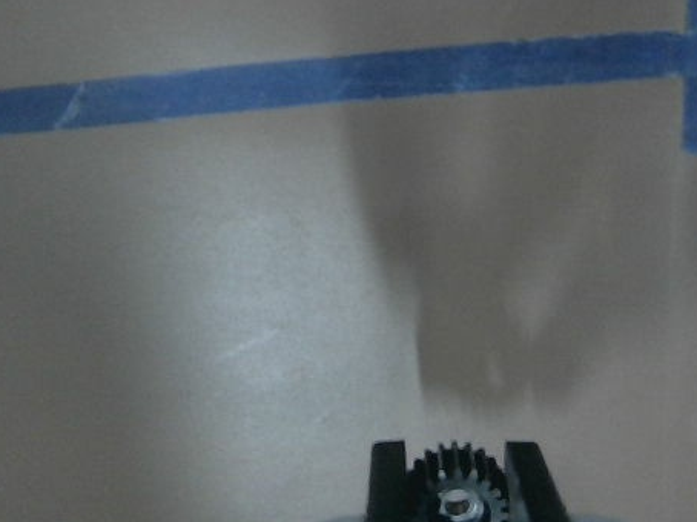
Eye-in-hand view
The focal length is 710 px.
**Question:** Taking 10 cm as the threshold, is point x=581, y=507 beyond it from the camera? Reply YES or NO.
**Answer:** YES

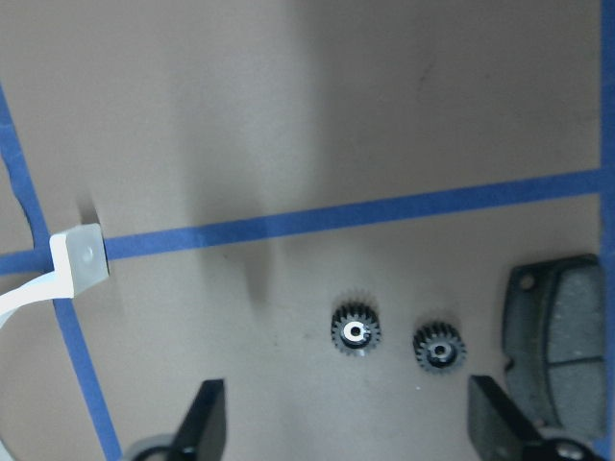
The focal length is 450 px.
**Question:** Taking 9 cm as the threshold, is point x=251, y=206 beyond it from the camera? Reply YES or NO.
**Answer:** YES

